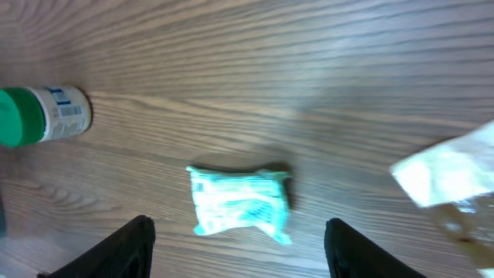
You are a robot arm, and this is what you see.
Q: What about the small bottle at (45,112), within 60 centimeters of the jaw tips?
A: Yep.
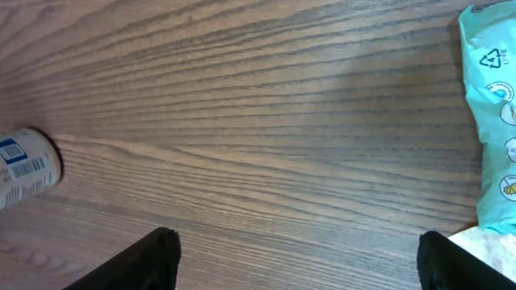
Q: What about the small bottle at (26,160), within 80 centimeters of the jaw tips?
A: Yep.
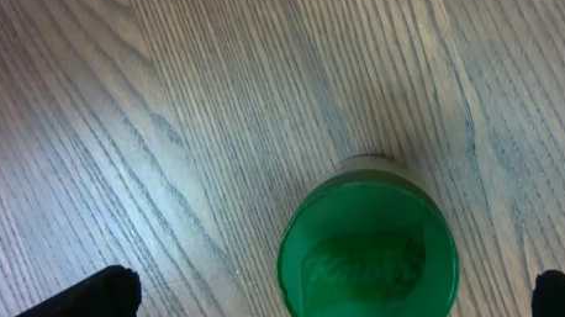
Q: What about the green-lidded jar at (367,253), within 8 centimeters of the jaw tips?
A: Yep.
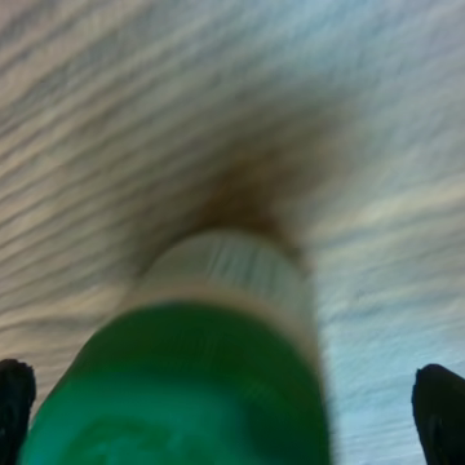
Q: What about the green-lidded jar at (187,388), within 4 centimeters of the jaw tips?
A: Yep.
